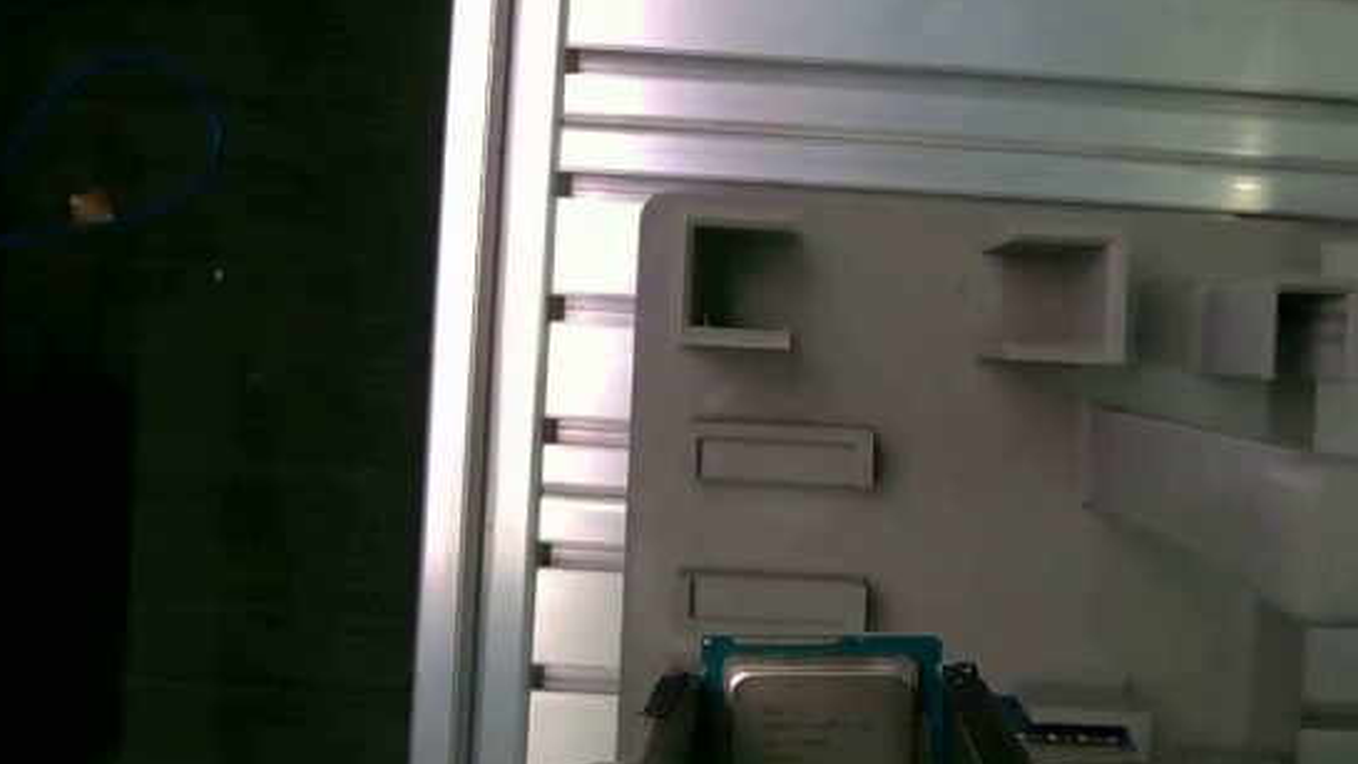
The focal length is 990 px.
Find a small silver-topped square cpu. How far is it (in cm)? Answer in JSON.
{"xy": [822, 735], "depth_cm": 14.9}
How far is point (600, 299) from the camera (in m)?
0.321
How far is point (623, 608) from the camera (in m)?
0.312
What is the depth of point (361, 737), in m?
1.161
